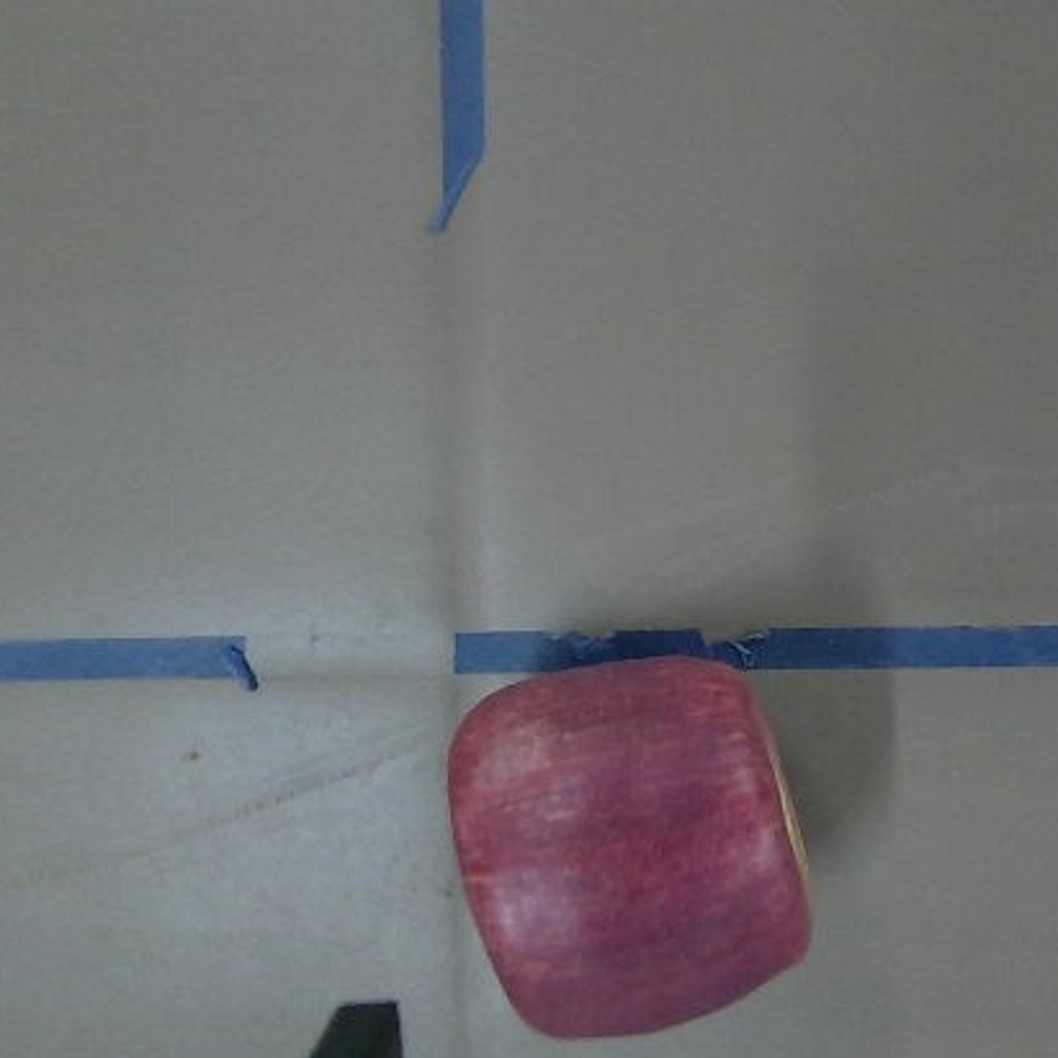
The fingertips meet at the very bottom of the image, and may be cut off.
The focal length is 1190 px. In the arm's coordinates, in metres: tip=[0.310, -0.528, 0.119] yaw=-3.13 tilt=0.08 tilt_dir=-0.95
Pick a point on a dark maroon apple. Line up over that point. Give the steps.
Dark maroon apple: at (631, 863)
Spot straight below the gripper: (752, 897)
Offset right in the picture ≈ -0.022 m
Offset up in the picture ≈ 0.007 m
Picture right, in the arm's axes = (cos(yaw), sin(yaw)) = (cos(-3.13), sin(-3.13)) = (-1.000, -0.012)
Picture up, in the arm's axes = (-sin(yaw), cos(yaw)) = (0.012, -1.000)
Move = offset right · picture right + offset up · picture up = -0.022 · (-1.000, -0.012) + 0.007 · (0.012, -1.000) = (0.022, -0.007) m
Target = tip + move = (0.310, -0.528) + (0.022, -0.007) = (0.332, -0.535) m
Distance to move = √(0.022² + (-0.007)²) = 0.023 m
Lined up before moving (within 0.02 m)? 0.023 ≥ 0.02, so no
